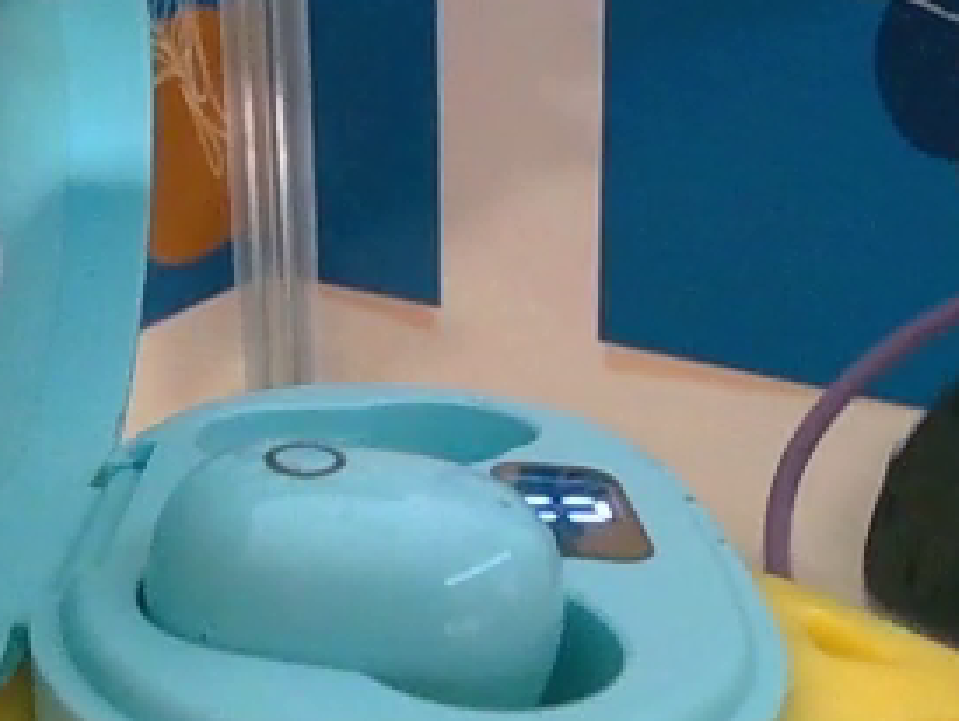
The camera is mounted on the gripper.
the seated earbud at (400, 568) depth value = 6.5 cm
